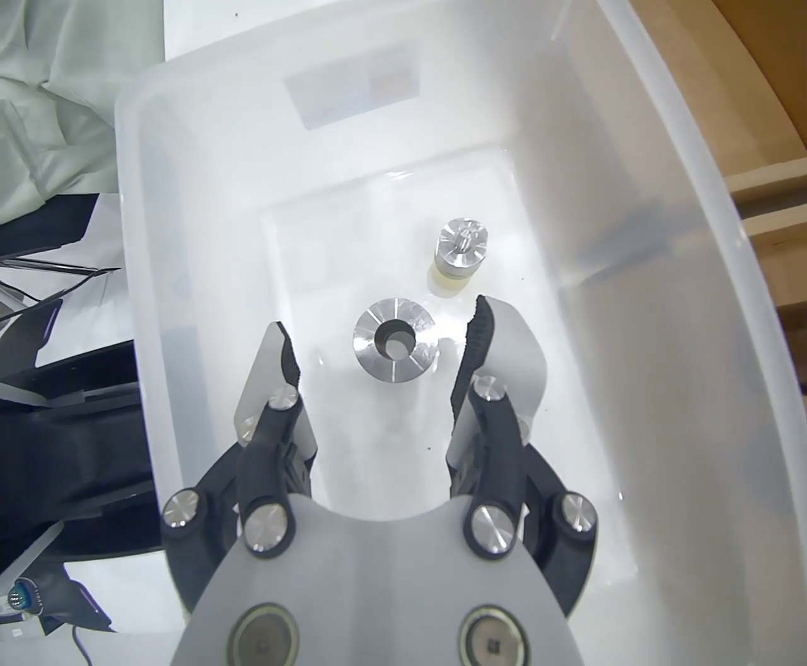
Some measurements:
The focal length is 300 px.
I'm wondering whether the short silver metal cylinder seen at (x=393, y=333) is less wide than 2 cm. No.
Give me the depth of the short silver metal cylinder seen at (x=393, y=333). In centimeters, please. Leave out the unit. 13.9
